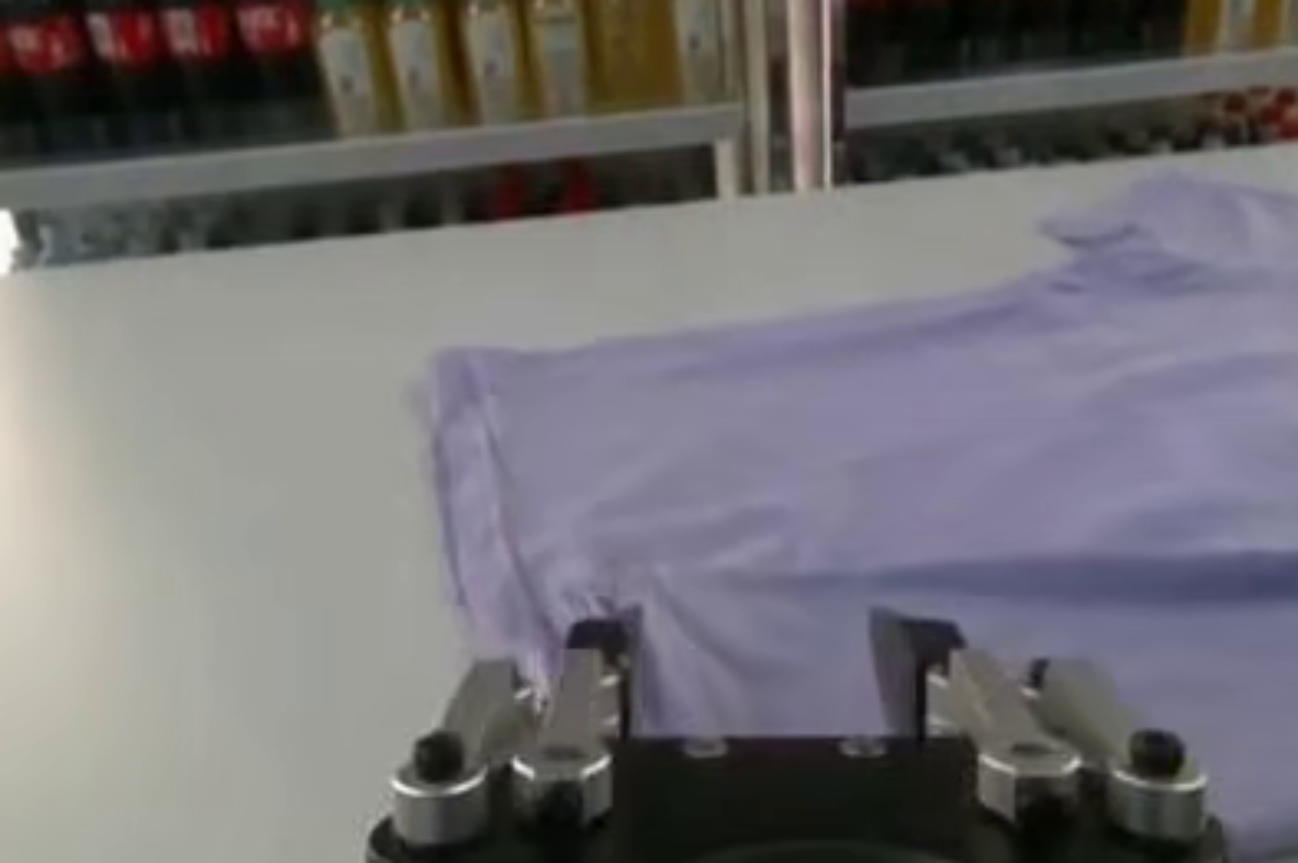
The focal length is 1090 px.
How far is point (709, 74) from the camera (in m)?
1.158
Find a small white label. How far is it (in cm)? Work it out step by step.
Pixel: (492, 44)
Opposite edges: (487, 10), (500, 124)
Apparent size = √((500 − 487)² + (124 − 10)²) = 115 px
True size ≈ 11.5 cm
Depth = focal length × true size ÷ apparent size = 1090 × 11.5 ÷ 115 = 109.0 cm
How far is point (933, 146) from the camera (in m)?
1.426
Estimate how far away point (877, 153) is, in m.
1.451
